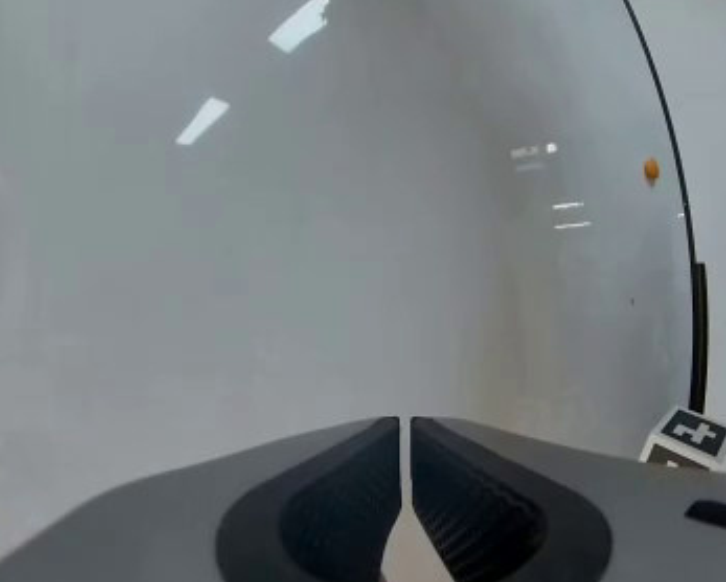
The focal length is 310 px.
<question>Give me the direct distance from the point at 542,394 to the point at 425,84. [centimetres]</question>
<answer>roughly 26.9 cm</answer>
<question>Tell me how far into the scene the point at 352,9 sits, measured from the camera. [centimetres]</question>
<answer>roughly 19.0 cm</answer>
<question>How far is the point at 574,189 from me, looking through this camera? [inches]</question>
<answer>roughly 9.6 in</answer>
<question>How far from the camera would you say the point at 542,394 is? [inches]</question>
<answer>roughly 9.2 in</answer>
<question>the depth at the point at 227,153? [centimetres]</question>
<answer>roughly 17.3 cm</answer>
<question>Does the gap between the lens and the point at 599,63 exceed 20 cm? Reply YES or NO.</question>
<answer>YES</answer>
